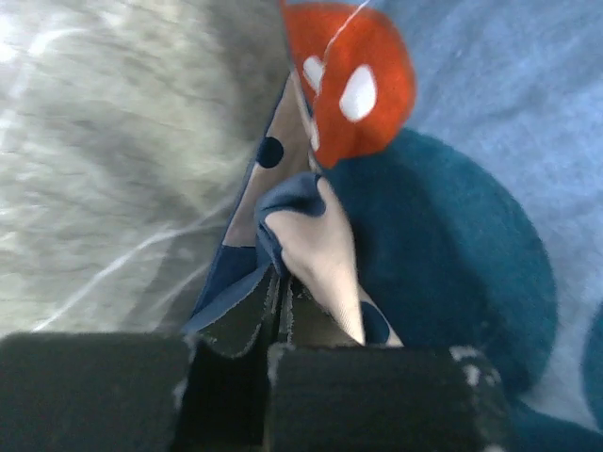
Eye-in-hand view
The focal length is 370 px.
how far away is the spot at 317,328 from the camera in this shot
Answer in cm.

About 8.4cm from the camera.

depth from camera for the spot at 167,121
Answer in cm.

Depth: 12.7cm.

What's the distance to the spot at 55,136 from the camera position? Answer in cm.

Approximately 11.0cm.

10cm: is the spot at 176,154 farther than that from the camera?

Yes.

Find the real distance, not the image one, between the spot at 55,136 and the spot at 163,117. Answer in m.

My estimate is 0.033m.

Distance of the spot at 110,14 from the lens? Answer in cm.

10.4cm from the camera.

